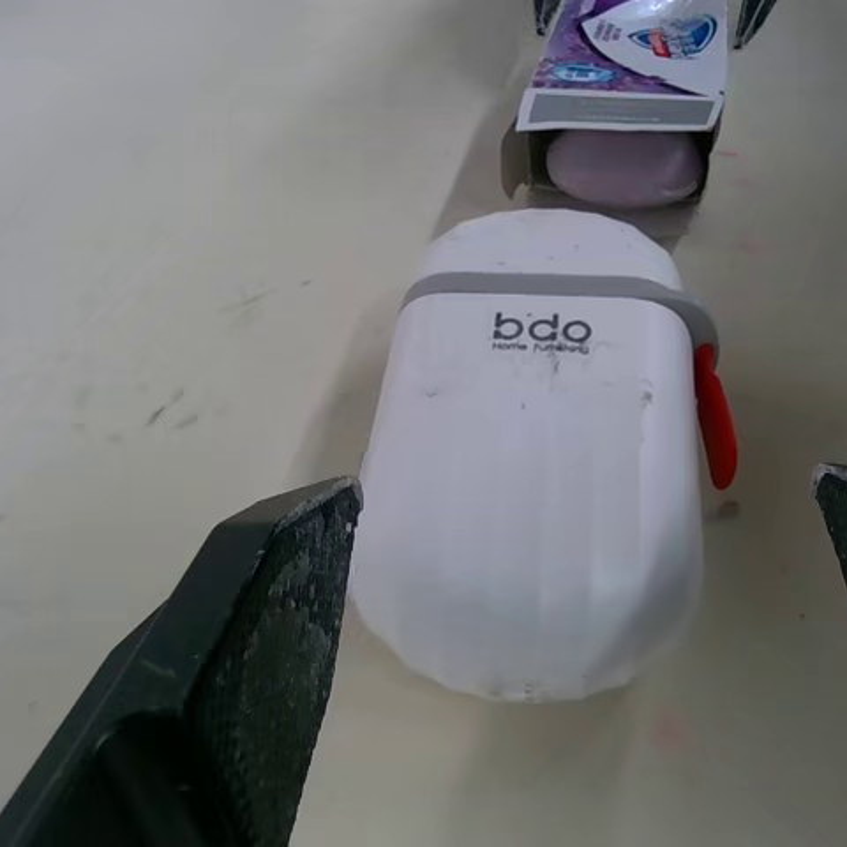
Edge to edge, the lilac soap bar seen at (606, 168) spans 2 centimeters.
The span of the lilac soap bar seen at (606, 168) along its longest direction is 5 centimeters.
